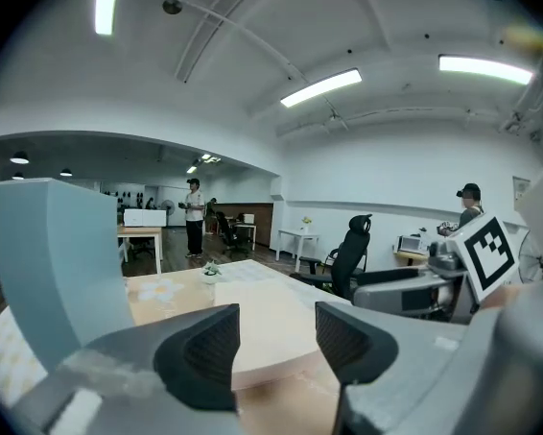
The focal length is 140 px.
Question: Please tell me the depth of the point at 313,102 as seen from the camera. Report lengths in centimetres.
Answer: 236.5 centimetres.

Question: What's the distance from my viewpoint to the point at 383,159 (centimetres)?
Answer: 210.4 centimetres.

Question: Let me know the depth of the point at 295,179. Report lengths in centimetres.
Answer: 347.4 centimetres.

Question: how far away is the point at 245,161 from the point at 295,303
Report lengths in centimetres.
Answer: 302.3 centimetres.

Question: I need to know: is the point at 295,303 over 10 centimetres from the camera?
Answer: Yes.

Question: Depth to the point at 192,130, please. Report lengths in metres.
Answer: 2.183 metres.

